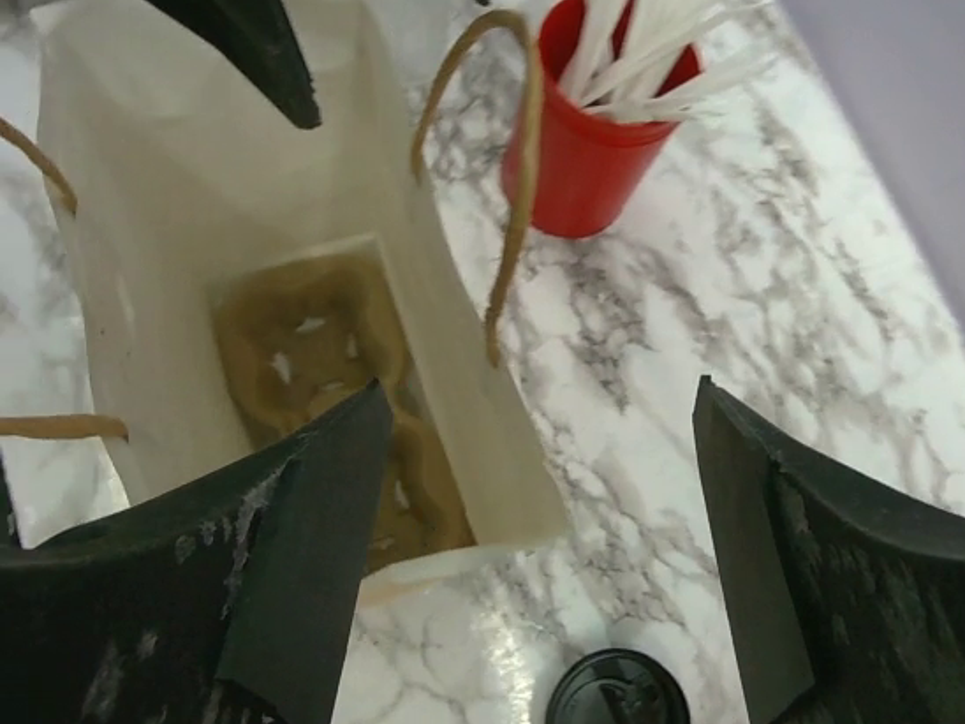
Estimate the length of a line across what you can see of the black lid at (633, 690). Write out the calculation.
Actual span ≈ 7.9 cm
Opposite edges: (555, 690), (680, 690)
Span in the image = 680 - 555 = 125 px
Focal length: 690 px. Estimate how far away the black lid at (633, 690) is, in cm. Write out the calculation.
Distance = focal length * actual span / span in the image = 690 * 7.9 / 125 = 43.6 cm
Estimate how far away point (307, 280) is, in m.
0.451
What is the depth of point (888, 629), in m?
0.061
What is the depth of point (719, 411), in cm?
12.7
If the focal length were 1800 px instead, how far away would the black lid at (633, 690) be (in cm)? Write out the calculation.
Distance = focal length * actual span / span in the image = 1800 * 7.9 / 125 = 113.8 cm
